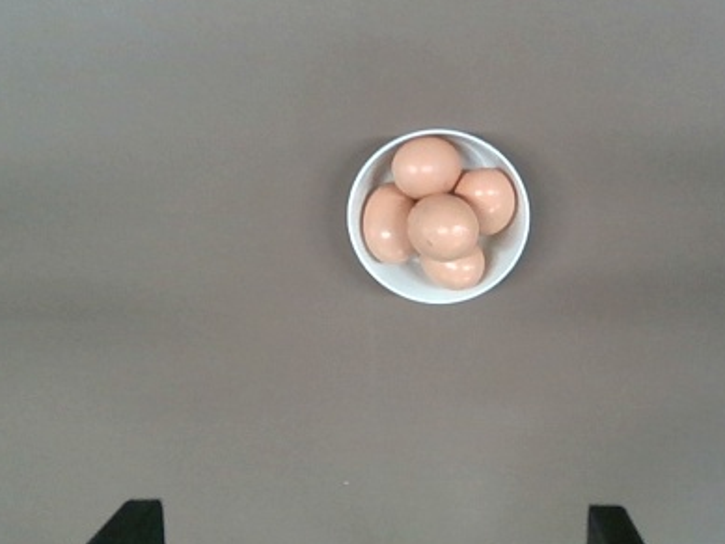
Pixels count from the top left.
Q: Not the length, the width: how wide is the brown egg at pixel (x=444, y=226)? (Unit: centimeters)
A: 4.3cm
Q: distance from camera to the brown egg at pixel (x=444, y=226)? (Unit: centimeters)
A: 44.0cm
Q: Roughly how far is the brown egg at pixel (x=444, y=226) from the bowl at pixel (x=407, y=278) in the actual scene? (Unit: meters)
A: 0.068m
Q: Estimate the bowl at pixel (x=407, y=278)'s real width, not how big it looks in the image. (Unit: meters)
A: 0.119m
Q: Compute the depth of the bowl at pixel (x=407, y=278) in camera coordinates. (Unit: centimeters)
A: 49.4cm
